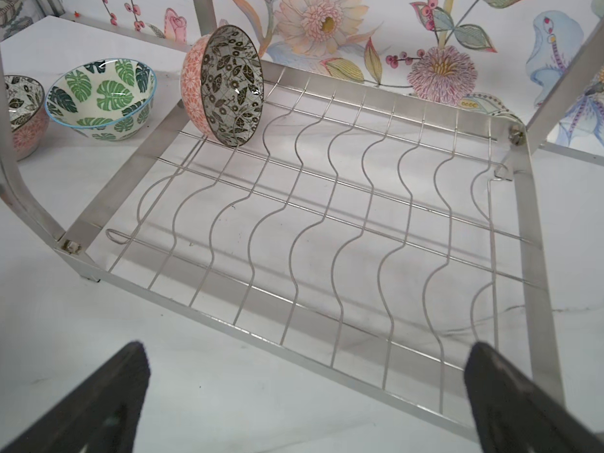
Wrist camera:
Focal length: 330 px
Which side would I find the floral bowl at (220, 75) on relative to my fingers, left or right?
Left.

What distance lies between the dish rack at (346, 241) and the tips of the gripper? Measure in cm. No need to be exact.
24 centimeters.

I'd like the distance from the camera to the floral bowl at (220, 75). Measure in cm. No need to be exact.
38 centimeters.

